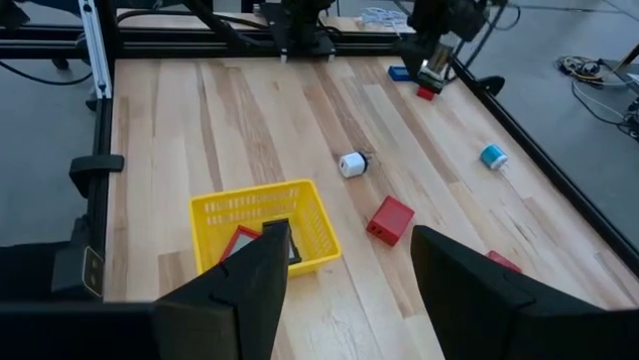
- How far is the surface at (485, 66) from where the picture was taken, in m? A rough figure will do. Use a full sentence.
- The z-distance from the camera to the surface at (485, 66) is 2.87 metres.
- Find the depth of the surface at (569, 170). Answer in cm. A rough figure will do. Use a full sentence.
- The z-distance from the camera to the surface at (569, 170) is 216 centimetres.
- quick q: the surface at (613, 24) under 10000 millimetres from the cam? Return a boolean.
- True
